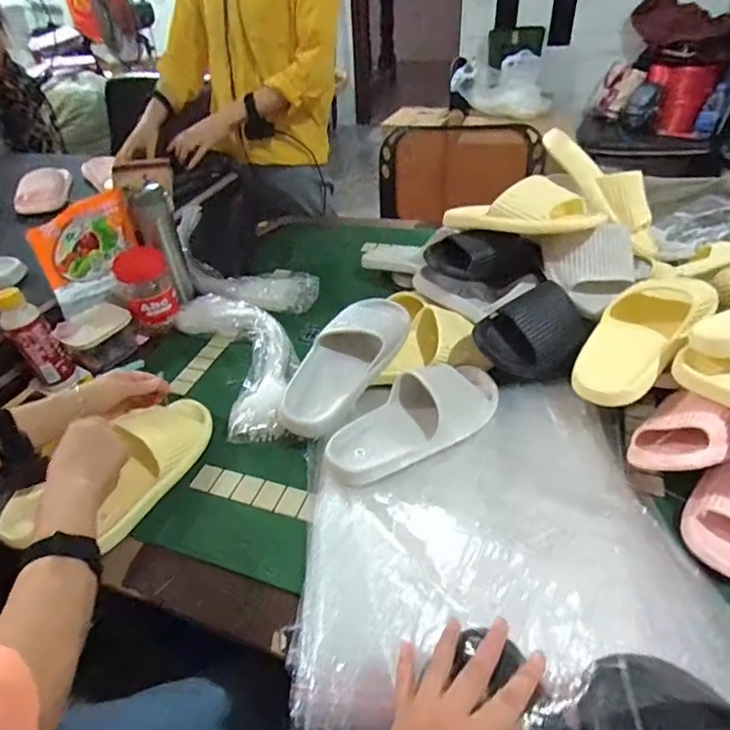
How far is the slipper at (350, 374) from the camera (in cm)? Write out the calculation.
Edges: (392, 300), (290, 432)
Actual size across the view ~ 23.9 cm
Size in the image = sqrt((392 - 290)**2 + (432 - 300)**2) = 167 px
Focal length ~ 510 px
Depth = focal length * actual size / size in the image = 510 * 23.9 / 167 = 73.0 cm
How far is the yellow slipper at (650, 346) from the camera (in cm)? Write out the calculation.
Edges: (687, 278), (586, 400)
Actual size across the view ~ 19.9 cm
Size in the image = sqrt((687 - 586)**2 + (400 - 278)**2) = 158 px
Depth = focal length * actual size / size in the image = 510 * 19.9 / 158 = 64.2 cm
